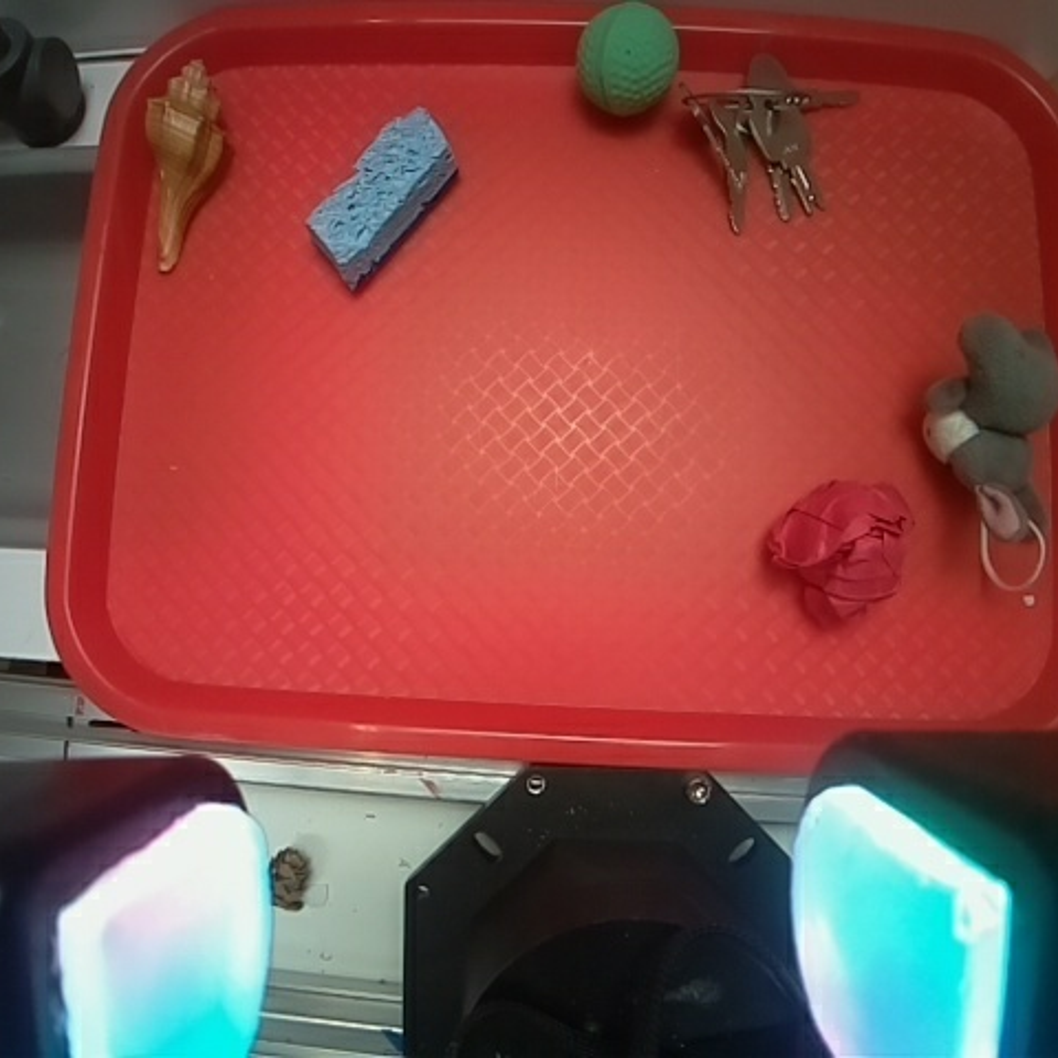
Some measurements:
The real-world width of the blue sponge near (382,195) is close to 3.0 centimeters.
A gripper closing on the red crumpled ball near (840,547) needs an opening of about 4.8 centimeters.
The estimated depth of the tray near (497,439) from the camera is 28.9 centimeters.
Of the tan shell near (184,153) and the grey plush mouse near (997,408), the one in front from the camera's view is the grey plush mouse.
